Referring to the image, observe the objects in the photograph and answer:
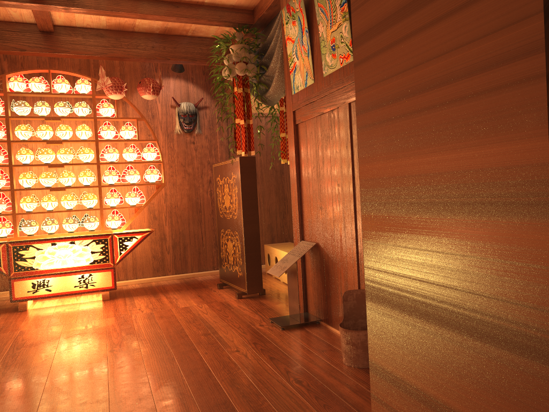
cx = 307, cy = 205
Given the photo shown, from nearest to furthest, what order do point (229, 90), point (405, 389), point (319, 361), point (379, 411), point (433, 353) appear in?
point (433, 353), point (405, 389), point (379, 411), point (319, 361), point (229, 90)

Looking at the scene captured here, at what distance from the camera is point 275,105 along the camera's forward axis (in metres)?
5.97

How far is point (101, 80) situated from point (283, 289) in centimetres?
259

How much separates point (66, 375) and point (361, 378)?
5.19ft

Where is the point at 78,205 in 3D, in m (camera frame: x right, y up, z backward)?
(-2.46, 0.01, -5.09)

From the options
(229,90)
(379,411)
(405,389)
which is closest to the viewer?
(405,389)

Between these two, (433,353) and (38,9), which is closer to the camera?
(433,353)

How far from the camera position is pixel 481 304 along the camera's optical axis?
0.27m

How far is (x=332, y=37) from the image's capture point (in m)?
2.79

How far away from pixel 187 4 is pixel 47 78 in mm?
2036

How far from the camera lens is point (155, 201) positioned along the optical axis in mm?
5405

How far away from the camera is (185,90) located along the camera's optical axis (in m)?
5.53

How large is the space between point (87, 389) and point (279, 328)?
49.7 inches

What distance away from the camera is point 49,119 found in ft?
14.5

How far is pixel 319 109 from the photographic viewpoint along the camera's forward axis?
3067mm

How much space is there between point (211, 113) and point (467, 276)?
18.5 feet

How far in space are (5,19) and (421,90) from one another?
4.85 m

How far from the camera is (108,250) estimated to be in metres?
4.51

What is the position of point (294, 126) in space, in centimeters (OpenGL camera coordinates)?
(-10, 58, -346)

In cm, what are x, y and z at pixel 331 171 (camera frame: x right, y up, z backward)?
(15, 22, -300)

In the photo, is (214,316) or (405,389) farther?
(214,316)

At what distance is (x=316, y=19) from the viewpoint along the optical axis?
3.00m

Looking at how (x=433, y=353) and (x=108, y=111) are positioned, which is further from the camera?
(x=108, y=111)
